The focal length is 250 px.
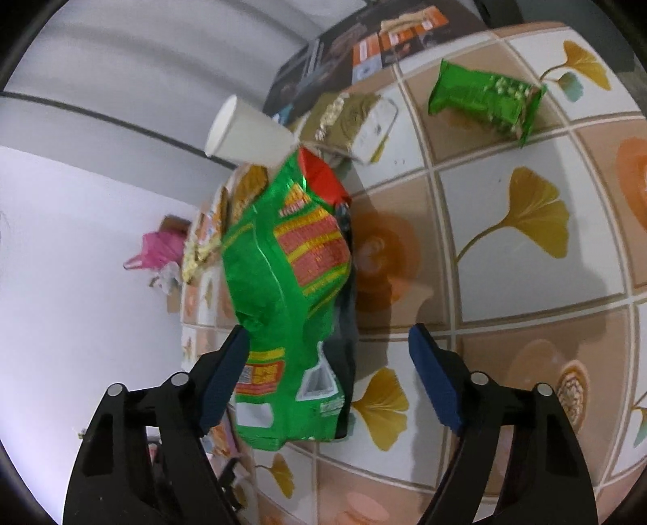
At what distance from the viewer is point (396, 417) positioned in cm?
12.5

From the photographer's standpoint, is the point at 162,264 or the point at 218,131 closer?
the point at 218,131

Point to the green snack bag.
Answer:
(291,291)

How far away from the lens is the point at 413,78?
15.0 centimetres

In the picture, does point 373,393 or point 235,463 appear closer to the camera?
point 373,393

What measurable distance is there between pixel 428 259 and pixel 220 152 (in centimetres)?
22.3

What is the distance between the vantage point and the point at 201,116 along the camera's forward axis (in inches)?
31.25

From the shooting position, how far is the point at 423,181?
0.140 m

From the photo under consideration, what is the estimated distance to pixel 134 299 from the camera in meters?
1.094

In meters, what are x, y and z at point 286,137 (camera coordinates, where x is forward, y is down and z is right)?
(0.258, -0.149, -0.053)

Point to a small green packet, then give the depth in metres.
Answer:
(485,101), 0.095 metres

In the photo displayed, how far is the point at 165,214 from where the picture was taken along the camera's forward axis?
1.030 meters

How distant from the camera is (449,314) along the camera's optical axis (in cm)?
11.8

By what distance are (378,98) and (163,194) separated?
110.1 cm

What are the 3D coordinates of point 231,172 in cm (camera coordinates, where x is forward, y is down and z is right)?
(113.2, -47.5, -51.6)

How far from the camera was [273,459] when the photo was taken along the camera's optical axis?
7.76 inches

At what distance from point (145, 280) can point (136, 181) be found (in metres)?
0.641

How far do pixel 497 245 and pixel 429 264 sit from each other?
0.040 metres

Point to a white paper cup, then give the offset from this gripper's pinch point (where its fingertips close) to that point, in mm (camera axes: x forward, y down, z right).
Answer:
[247,133], offset (94, -174, -90)
